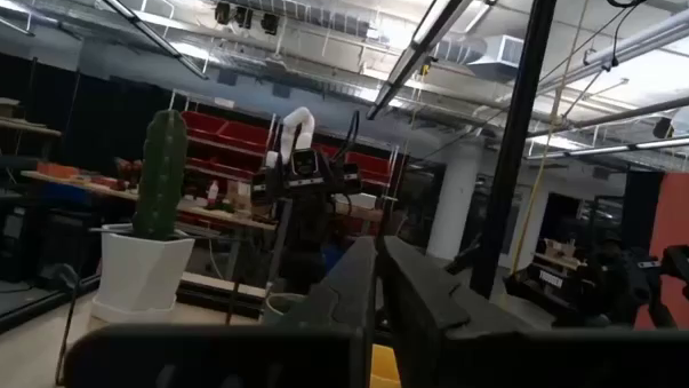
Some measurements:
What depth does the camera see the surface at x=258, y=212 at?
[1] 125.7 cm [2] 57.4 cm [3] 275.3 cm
3
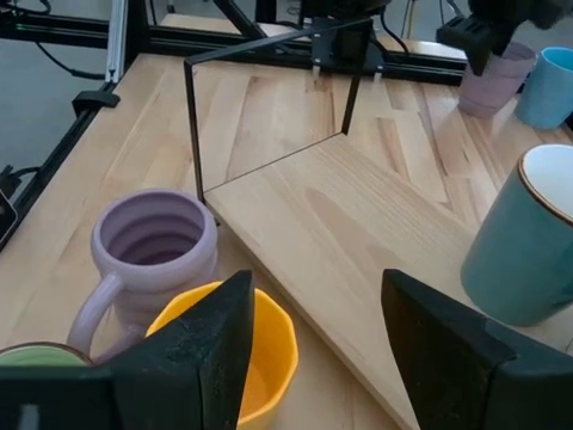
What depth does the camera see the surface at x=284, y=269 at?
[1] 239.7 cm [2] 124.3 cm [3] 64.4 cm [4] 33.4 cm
4
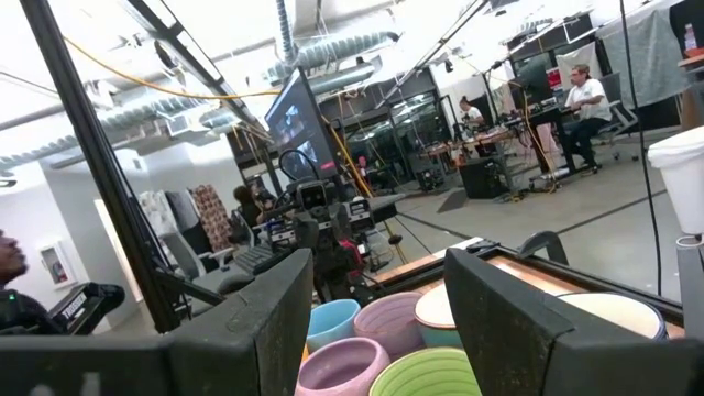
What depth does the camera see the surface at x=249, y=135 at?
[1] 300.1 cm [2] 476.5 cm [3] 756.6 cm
2
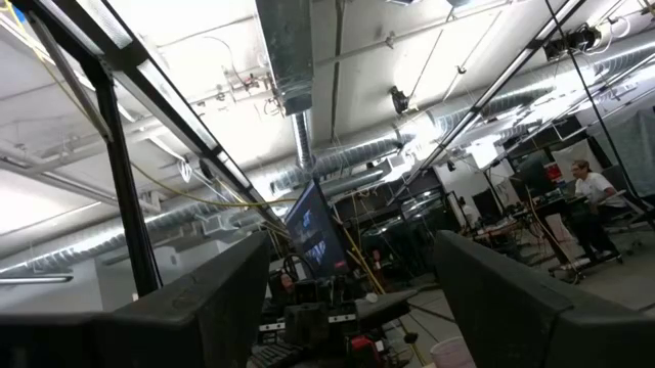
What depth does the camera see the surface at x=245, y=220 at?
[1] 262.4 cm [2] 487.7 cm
2
